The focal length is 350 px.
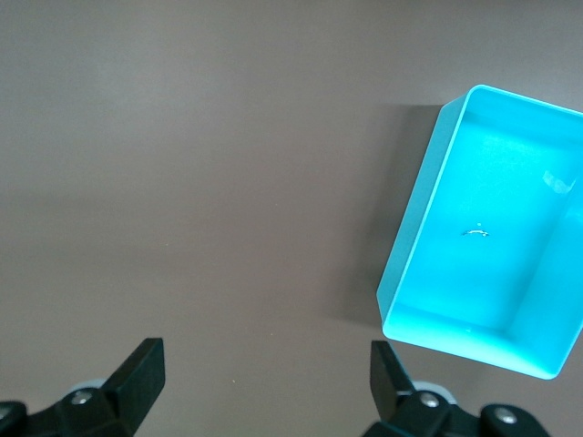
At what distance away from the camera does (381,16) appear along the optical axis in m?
0.46

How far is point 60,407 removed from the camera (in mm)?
102

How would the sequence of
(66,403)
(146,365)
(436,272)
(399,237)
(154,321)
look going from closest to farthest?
(66,403)
(146,365)
(399,237)
(436,272)
(154,321)

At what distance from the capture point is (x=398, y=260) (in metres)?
0.47

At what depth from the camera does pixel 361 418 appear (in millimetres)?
603

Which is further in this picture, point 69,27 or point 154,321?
point 154,321

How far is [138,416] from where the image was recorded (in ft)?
0.41

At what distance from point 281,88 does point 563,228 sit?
448 millimetres

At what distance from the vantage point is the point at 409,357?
1.877 ft

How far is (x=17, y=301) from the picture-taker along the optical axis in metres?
0.57

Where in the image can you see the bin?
(409, 274)

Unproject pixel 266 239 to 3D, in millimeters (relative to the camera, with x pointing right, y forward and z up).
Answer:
(-41, 533, -30)

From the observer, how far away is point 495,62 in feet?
1.53

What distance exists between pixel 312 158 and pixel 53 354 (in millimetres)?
544

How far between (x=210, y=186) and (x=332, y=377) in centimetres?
37.0

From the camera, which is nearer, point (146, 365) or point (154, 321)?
point (146, 365)

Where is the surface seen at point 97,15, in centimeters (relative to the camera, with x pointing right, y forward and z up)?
(-26.3, 46.9, 27.5)

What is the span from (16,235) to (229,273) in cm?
33.6
